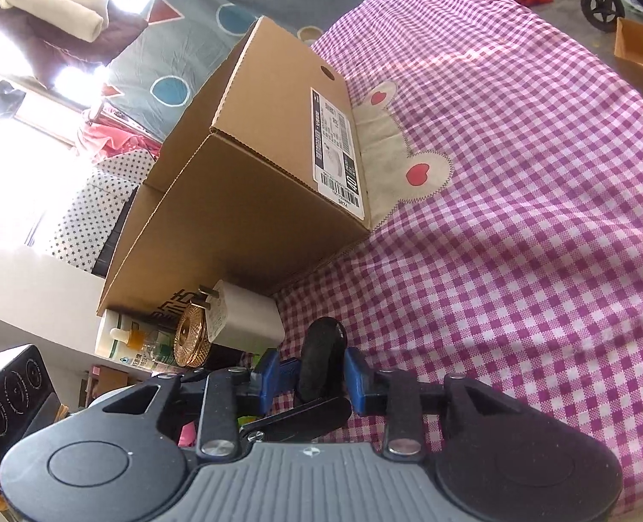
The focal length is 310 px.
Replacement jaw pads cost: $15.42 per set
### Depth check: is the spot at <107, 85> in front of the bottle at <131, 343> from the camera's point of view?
no

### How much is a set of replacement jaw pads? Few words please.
$15.42 per set

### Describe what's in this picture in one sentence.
A gripper is over a purple and white checkered cloth, with an open cardboard box, a white power adapter and some small bottles nearby.

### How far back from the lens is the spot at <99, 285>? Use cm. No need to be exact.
88

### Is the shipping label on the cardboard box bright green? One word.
No

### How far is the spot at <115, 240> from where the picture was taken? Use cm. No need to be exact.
103

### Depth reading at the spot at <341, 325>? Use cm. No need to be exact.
15

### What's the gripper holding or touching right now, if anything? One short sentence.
It seems to have a black object between its blue-edged jaws.

